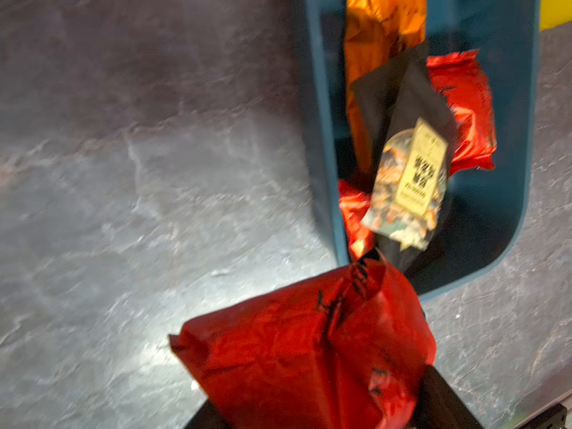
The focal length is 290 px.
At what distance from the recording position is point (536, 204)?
296 mm

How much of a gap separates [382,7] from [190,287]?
0.214m

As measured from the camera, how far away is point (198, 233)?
0.202 metres

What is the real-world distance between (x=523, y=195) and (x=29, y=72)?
307 millimetres

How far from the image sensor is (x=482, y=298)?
0.296 metres

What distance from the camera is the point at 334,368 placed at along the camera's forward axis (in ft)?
0.228

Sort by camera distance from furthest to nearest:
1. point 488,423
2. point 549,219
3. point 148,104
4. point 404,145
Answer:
point 488,423
point 549,219
point 148,104
point 404,145

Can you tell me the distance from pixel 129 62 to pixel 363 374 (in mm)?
188

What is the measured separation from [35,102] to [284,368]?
0.182 metres

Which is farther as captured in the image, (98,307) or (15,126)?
(98,307)

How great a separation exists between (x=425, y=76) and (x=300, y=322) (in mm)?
159

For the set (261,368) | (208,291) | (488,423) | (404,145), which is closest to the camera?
(261,368)

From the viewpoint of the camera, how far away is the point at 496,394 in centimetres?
33.6

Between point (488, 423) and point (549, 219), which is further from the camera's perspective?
point (488, 423)

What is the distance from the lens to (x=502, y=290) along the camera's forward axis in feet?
0.998

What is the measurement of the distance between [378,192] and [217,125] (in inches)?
4.26

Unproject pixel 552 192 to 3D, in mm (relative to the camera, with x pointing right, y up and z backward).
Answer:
(318, 25, -300)

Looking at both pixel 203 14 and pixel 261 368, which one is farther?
pixel 203 14

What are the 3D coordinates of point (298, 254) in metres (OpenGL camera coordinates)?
(0.011, -0.029, -0.224)

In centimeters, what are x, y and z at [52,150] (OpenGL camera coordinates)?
(-12.0, 3.1, -17.5)

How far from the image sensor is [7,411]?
19.2 centimetres

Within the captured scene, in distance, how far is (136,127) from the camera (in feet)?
0.598

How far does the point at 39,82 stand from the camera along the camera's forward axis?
0.168 meters
